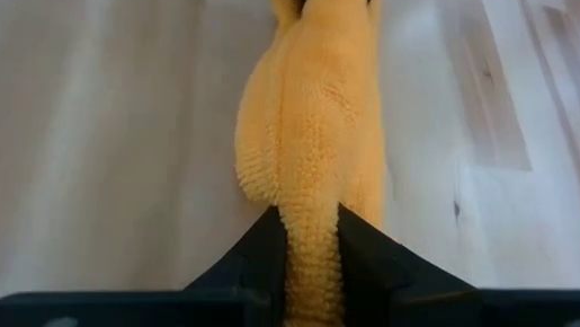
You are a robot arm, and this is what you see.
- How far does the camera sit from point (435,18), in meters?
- Maybe 0.195 m.
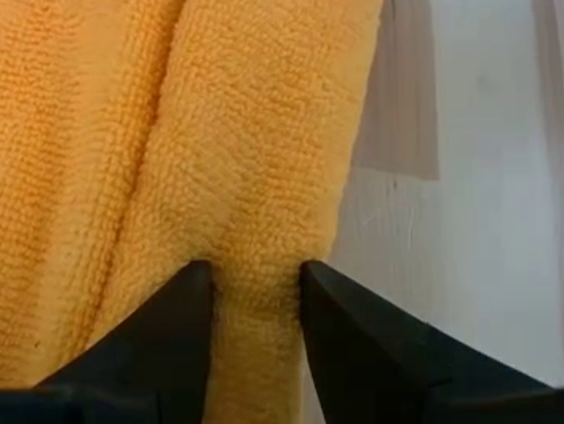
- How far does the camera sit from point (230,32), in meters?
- Maybe 0.106 m.
